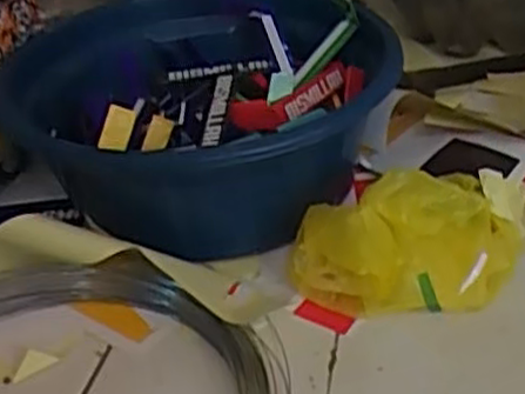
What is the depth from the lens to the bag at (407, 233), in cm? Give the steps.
Edge pixels: (291, 246), (522, 245)
Actual size parallel to the image plane ≈ 18.2 cm
Size in the image = √((522 - 291)² + (246 - 245)²) = 231 px
Focal length ≈ 840 px
Distance from the camera = focal length · actual size / size in the image = 840 · 18.2 / 231 = 66.2 cm
